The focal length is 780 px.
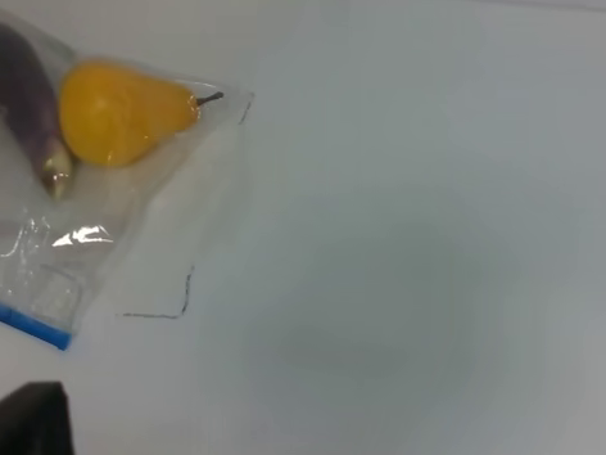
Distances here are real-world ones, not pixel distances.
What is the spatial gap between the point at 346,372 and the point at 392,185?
0.15m

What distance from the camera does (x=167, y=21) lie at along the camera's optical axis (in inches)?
25.83

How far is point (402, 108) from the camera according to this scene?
1.915 ft

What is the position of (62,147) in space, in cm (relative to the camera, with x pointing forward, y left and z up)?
(54.2, 16.2, 5.4)

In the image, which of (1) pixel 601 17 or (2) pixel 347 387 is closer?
(2) pixel 347 387

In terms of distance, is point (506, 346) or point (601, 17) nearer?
point (506, 346)

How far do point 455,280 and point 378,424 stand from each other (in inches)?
4.30

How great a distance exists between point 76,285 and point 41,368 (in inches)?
2.23

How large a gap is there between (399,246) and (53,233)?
0.720 ft

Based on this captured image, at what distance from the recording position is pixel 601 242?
49.7cm

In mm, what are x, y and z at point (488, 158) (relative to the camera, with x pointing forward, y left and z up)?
(548, -131, 49)

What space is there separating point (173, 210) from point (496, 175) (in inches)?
8.67

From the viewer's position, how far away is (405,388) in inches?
16.84

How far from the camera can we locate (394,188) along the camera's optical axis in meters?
0.53

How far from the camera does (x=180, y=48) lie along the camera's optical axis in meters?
0.63

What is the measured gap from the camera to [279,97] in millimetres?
592

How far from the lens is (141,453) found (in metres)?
0.41

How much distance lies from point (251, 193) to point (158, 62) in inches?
6.34

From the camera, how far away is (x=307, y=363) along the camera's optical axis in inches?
17.30

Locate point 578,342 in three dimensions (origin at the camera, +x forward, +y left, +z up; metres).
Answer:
(0.447, -0.159, -0.066)

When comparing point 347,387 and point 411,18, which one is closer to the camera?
point 347,387
